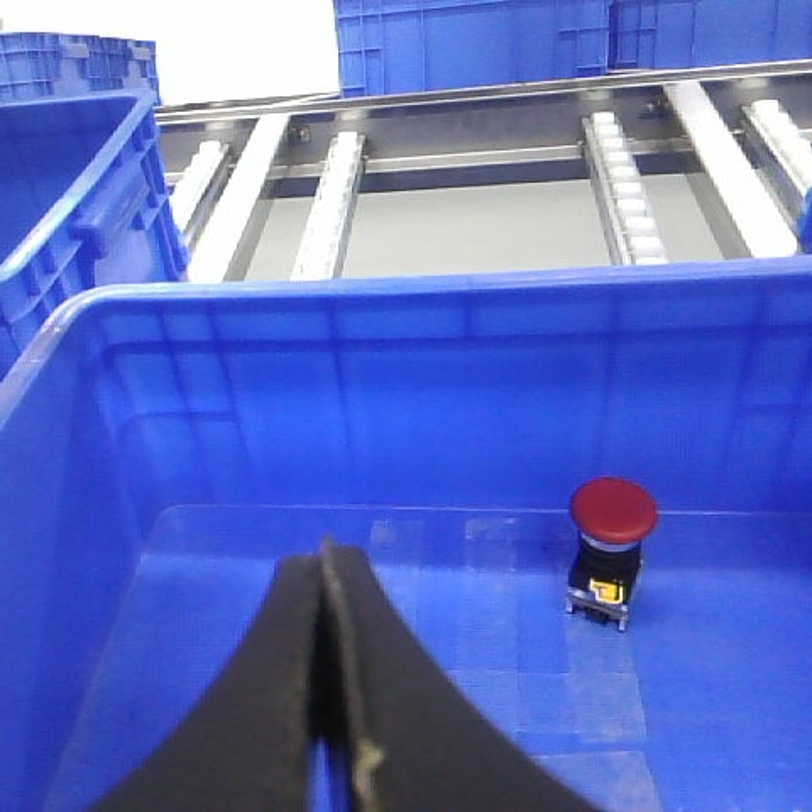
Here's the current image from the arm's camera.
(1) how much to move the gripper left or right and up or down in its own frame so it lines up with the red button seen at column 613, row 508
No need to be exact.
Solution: right: 141 mm / down: 123 mm
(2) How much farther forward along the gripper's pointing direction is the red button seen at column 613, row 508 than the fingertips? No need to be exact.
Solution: 256 mm
